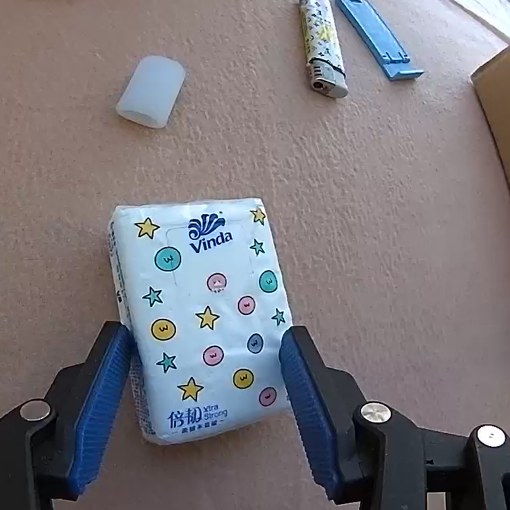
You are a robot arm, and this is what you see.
If the image were flipped only top to bottom, which side of the patterned lighter seen at (323, 47) would the white Vinda tissue pack seen at (204, 317) be on, right or left?
A. right
B. left
-> B
Hauling the white cap seen at (151, 91) over to the patterned lighter seen at (323, 47), which side of the white cap seen at (151, 91) is the trailing side, left or right?
A. right
B. left
-> B
Is the blue phone stand seen at (379, 37) lost if only the left half of the frame is kept?
A. yes
B. no
-> A
